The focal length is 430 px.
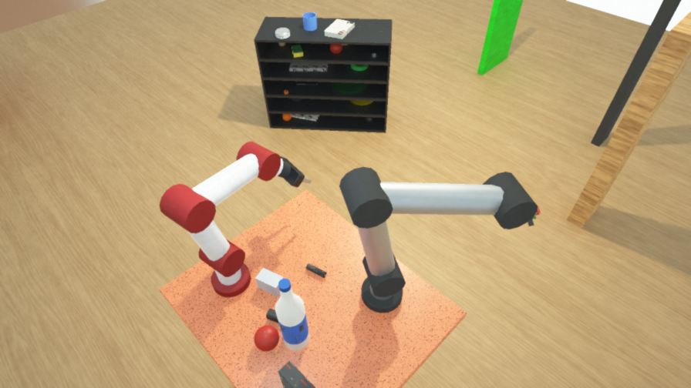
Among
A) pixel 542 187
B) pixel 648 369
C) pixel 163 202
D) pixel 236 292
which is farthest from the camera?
pixel 542 187

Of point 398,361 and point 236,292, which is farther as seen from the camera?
point 236,292

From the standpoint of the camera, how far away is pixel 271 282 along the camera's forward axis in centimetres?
134.4

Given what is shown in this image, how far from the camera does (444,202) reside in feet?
3.329

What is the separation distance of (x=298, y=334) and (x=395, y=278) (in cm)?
30.7

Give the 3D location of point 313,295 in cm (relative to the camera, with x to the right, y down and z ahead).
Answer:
(-10.2, 32.2, 137.4)

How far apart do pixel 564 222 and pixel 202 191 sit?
2.071m

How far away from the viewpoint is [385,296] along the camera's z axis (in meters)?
1.272

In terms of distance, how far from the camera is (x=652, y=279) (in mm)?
2164

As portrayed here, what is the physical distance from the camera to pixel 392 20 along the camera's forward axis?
2725 millimetres

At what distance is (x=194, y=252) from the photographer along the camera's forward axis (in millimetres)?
2336

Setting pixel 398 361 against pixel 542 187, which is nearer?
pixel 398 361

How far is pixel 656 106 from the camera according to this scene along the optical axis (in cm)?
186.7

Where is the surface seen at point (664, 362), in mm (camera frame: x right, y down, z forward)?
(1387, 733, 1881)

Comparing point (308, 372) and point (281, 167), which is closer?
point (308, 372)

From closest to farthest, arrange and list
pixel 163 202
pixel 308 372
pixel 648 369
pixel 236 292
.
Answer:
pixel 163 202 < pixel 308 372 < pixel 236 292 < pixel 648 369

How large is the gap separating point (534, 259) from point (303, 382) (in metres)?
1.654

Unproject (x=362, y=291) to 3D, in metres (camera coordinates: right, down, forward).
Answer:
(0.051, 0.303, 1.342)

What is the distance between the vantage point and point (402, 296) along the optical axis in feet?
4.382

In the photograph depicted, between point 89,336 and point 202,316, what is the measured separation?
105.7cm

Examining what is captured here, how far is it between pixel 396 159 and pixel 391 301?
1.608 metres

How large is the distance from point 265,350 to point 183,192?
50.1 cm

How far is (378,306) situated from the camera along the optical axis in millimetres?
1304
